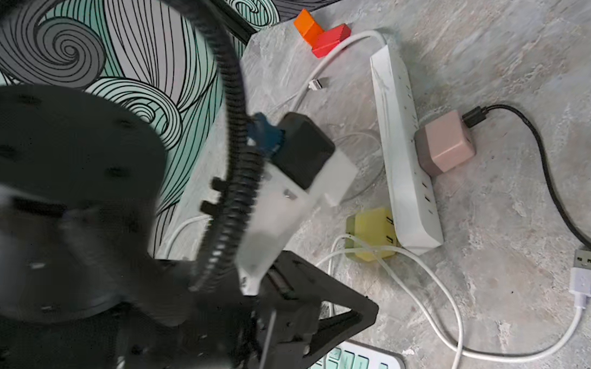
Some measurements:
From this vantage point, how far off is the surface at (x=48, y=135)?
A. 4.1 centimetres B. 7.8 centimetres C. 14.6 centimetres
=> C
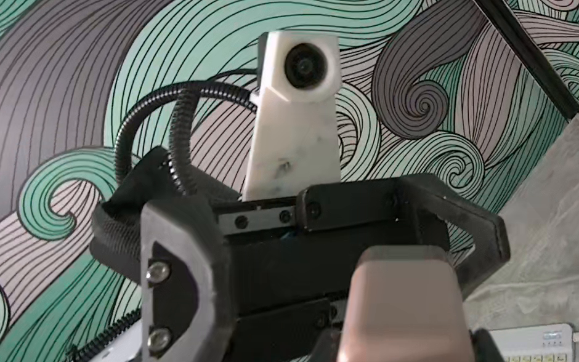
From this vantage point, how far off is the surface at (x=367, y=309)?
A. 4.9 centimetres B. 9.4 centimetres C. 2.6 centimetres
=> B
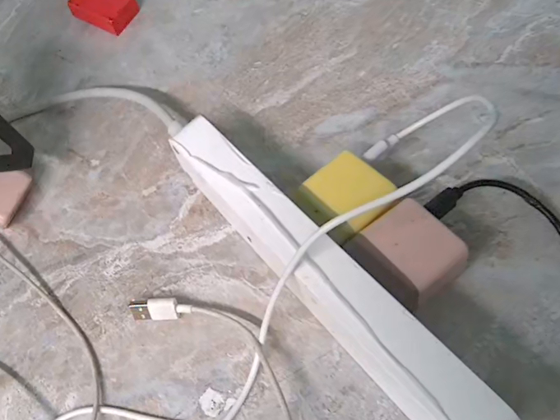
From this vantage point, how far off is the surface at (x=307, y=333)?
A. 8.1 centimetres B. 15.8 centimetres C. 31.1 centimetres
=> C
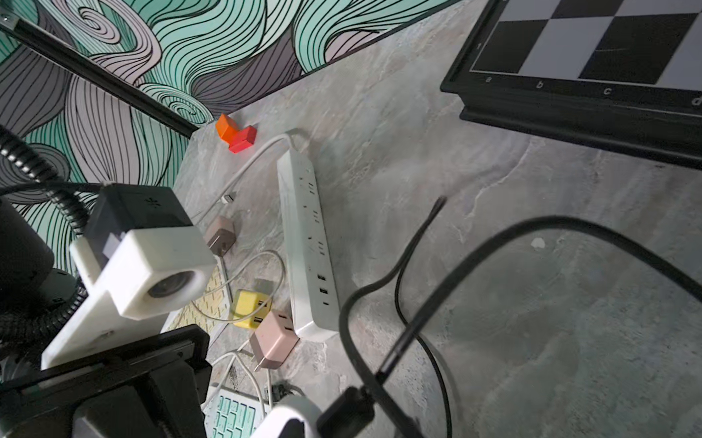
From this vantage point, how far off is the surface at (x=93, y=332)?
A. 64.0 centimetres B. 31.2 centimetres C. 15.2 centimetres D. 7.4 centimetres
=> C
